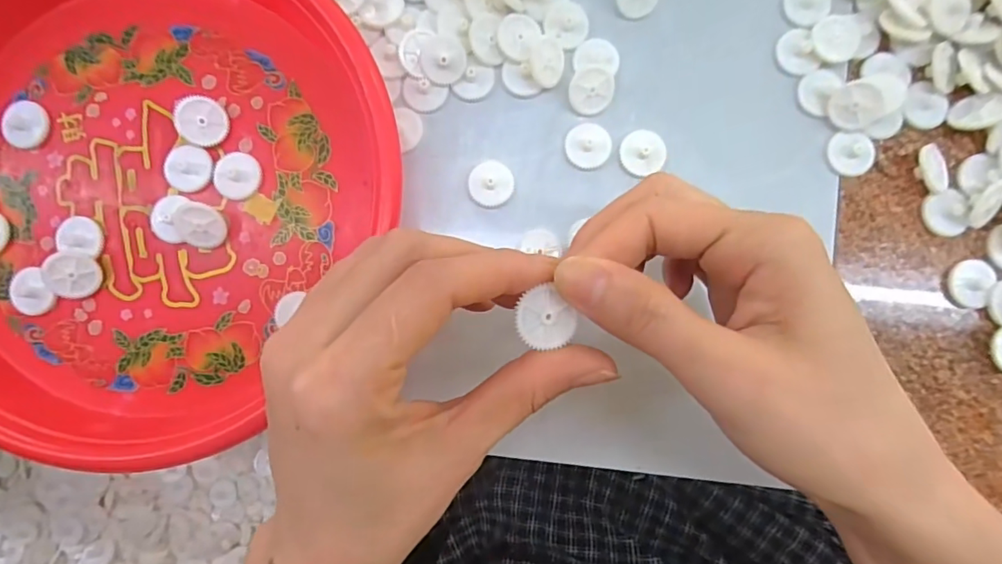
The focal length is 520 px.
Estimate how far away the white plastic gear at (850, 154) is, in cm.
24.3
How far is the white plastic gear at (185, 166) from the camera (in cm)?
24.2
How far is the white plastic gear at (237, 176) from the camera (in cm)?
24.3
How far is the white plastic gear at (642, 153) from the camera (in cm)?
24.4
